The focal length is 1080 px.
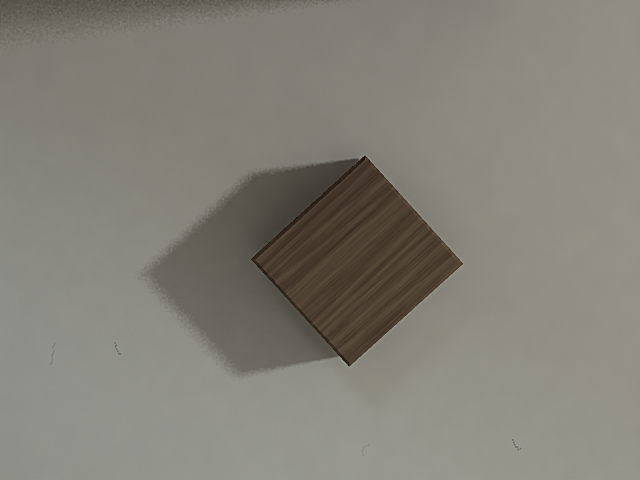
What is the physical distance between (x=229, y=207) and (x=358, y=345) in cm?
6.1

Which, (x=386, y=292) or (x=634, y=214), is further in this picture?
(x=634, y=214)

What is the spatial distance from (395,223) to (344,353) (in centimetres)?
4.1

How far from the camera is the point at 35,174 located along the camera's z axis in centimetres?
33.4

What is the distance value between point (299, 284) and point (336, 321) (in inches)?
0.60

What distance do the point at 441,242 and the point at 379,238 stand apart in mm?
18

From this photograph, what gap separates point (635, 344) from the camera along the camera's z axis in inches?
13.24

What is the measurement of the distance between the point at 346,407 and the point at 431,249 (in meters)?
0.061

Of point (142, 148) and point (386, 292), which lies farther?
point (142, 148)

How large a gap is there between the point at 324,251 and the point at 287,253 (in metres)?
0.011

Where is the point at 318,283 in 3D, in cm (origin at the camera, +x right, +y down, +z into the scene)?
(0.0, 1.3, 31.2)

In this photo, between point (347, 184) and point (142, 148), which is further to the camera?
point (142, 148)

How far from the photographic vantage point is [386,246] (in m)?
0.311

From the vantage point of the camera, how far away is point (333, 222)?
311 millimetres

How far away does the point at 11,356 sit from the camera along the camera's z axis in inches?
13.25

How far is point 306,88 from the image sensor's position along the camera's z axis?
0.333 meters

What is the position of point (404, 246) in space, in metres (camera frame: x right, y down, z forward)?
(0.024, 0.002, 0.311)

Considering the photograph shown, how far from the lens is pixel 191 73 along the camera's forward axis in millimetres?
332

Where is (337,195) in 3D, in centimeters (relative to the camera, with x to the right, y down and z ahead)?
(0.5, -1.3, 31.1)

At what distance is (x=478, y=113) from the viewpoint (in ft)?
1.092

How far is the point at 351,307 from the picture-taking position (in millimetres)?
312
